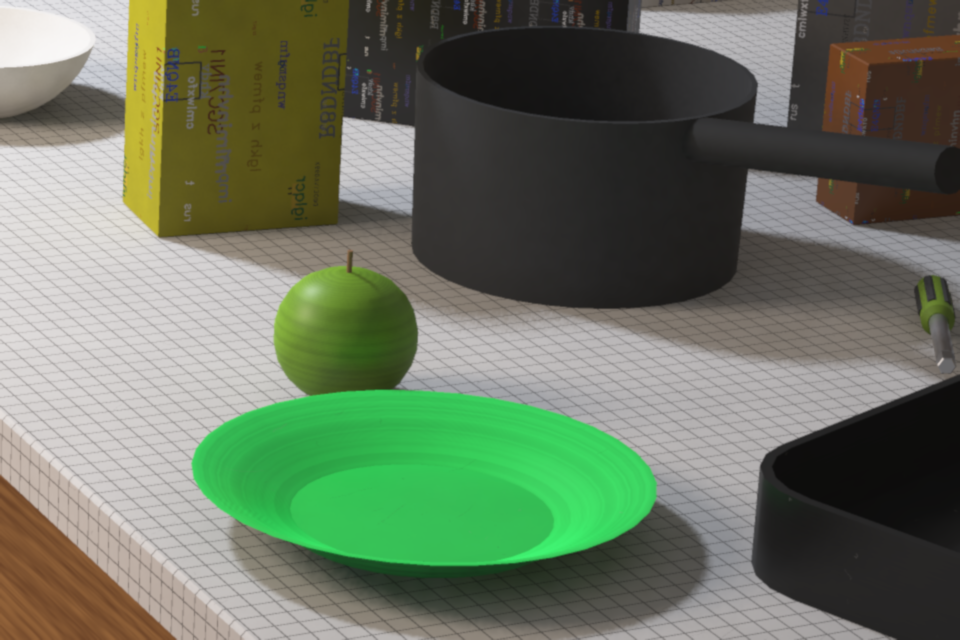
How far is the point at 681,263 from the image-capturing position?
77.53 inches

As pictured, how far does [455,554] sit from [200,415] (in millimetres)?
189

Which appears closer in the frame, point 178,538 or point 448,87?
point 178,538

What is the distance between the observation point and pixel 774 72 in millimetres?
2374

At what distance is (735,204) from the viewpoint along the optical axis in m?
1.99

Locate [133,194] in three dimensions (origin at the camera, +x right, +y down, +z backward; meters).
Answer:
(-0.176, -0.064, -2.052)

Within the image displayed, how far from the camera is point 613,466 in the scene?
1.72m

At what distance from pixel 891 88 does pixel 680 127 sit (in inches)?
7.57

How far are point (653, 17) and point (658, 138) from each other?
54.7cm

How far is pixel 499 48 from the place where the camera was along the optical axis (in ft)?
6.80

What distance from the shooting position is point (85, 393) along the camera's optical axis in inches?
71.32

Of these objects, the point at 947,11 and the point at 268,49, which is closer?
the point at 268,49

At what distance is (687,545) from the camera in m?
1.69

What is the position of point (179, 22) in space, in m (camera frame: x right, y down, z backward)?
(-0.148, -0.146, -1.986)

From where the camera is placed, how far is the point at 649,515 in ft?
5.63

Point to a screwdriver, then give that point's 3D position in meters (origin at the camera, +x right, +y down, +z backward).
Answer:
(937,318), at (0.219, -0.001, -1.938)

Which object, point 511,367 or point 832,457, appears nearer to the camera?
point 832,457

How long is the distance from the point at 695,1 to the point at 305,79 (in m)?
0.54
